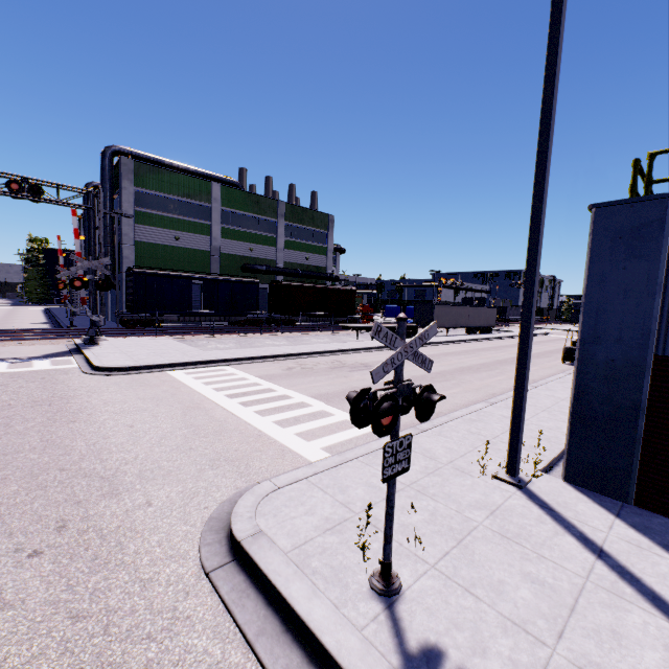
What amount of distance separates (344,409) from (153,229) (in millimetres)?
29831

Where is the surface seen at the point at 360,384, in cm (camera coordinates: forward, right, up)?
(1401, 107, -208)

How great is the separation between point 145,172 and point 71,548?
1360 inches

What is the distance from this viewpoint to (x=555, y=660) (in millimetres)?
2973

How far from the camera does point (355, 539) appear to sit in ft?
14.3

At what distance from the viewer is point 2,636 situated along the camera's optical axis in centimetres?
322

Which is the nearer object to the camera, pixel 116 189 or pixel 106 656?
pixel 106 656

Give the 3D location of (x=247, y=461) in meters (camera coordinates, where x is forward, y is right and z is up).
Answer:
(6.90, -1.80, -2.62)

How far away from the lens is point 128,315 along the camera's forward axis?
26.4m

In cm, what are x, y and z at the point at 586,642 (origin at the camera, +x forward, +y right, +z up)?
(315, 237, -290)

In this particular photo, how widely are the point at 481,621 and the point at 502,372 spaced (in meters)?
16.6

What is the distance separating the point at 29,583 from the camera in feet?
12.5

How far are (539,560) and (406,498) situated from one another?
1869 millimetres

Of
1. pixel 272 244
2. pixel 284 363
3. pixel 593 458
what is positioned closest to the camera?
pixel 593 458

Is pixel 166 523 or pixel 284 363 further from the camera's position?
pixel 284 363

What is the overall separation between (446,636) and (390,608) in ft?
1.81

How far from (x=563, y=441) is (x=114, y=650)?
903 centimetres

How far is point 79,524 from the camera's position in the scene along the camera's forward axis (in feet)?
15.8

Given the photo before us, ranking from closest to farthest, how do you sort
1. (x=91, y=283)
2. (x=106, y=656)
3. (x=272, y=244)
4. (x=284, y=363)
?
(x=106, y=656) → (x=284, y=363) → (x=91, y=283) → (x=272, y=244)

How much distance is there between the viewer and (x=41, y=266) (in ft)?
235

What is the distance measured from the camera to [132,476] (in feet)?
20.2

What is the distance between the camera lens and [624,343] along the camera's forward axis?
17.9ft
